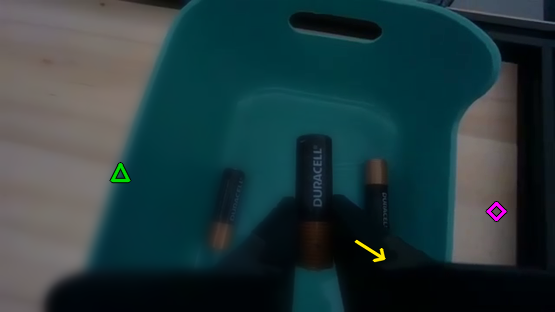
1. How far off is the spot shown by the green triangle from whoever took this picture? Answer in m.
0.110 m.
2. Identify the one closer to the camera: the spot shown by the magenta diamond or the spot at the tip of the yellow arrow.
The spot at the tip of the yellow arrow.
